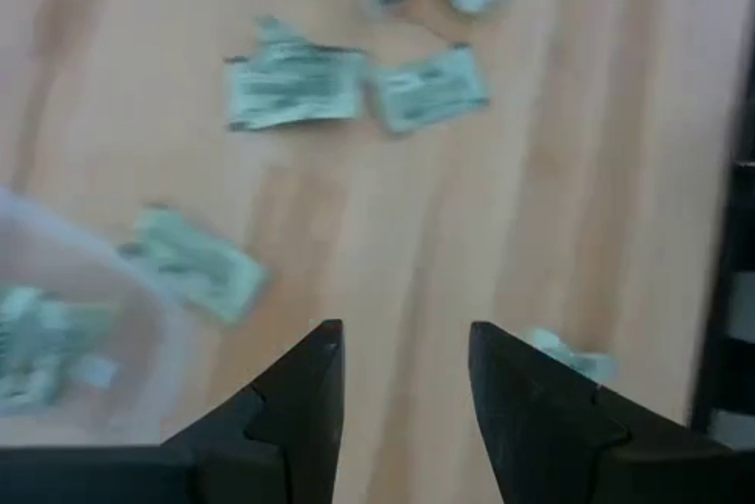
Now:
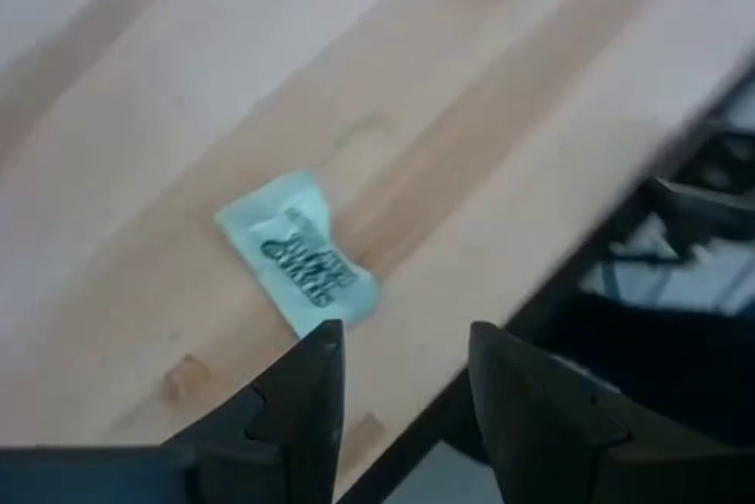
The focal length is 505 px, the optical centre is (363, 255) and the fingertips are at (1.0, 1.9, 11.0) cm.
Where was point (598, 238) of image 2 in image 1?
[732, 220]
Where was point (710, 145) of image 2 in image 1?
out of view
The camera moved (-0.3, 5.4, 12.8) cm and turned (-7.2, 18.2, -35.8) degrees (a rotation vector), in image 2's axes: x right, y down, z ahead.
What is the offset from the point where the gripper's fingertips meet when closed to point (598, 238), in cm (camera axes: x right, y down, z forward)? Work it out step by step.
Match in image 1: (732, 220)
Lens distortion: small
With the camera's turn undone = (732, 220) rotated by (7.2, -18.2, 35.8) degrees = (511, 314)
Disparity in x = 511 - 598 = -87 px
Pixels from centre = 511 - 363 = 148 px
Depth = (focal length * move right - pixels from centre * move ahead) / disparity = (505 * (-0.3) - 148 * 12.8) / (-87) = (-151.5 - 1894.4) / (-87) = -2045.9 / (-87) = 23.5 cm
Right of the camera = (x - centre x) * depth / focal length = (598 - 363) * 23.5 / 505 = 10.9 cm
Down from the camera = (y - centre y) * depth / focal length = (238 - 255) * 23.5 / 505 = -0.8 cm
Offset = (right, down, depth) - fingertips = (10.9, -0.8, 23.5) - (1.0, 1.9, 11.0) = (9.9, -2.7, 12.5) cm
Would closing now pinch that exact spot? no
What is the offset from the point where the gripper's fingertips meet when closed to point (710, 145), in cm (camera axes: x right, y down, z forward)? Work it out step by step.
Match in image 1: out of view, so can't triangulate
Depth by eye ≈ 22.1 cm
Right of the camera ≈ 15.4 cm
Down from the camera ≈ -4.9 cm
Offset = (right, down, depth) - fingertips = (15.4, -4.9, 22.1) - (1.0, 1.9, 11.0) = (14.4, -6.8, 11.1) cm
Would closing now pinch that exact spot? no
